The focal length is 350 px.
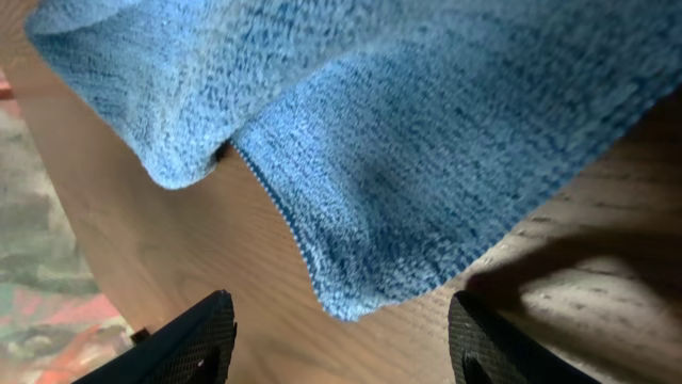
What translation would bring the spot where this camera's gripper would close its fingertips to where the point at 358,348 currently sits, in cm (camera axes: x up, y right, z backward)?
(-2.8, 0.9, -4.3)

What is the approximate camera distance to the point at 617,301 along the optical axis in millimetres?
69

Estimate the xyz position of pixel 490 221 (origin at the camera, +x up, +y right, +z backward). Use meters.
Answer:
(-0.007, 0.035, -0.080)

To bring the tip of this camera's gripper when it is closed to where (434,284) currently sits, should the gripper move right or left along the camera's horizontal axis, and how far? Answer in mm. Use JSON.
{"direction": "right", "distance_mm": 25}

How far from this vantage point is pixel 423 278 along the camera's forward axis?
3.57 inches

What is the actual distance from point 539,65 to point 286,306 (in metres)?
0.14

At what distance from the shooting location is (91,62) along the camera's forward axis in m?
0.18

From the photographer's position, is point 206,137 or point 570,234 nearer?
point 570,234

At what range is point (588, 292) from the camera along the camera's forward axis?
72 millimetres

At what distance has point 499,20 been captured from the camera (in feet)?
0.22

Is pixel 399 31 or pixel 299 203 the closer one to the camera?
pixel 399 31

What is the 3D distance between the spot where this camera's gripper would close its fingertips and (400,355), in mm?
43

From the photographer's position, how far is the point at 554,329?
8.0cm

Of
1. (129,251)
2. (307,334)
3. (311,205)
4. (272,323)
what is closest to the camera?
(311,205)

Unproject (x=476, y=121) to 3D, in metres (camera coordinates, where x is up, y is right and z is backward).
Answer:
(0.015, 0.030, -0.075)

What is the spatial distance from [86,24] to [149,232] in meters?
0.17

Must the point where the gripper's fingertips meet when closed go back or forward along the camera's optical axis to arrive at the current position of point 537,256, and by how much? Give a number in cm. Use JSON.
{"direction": "back", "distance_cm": 1.7}

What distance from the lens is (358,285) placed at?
0.325ft

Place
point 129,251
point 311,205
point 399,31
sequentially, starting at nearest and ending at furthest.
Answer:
1. point 399,31
2. point 311,205
3. point 129,251

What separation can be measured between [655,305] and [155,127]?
17.8 cm

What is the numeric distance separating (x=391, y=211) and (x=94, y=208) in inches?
18.66

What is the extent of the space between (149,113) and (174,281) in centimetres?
17.8

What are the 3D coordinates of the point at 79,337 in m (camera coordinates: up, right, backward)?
(-0.439, -0.772, -1.023)

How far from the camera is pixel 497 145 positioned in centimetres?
7.4

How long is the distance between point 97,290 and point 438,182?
119.5cm

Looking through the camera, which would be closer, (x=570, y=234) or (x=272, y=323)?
(x=570, y=234)

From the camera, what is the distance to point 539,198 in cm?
7.2
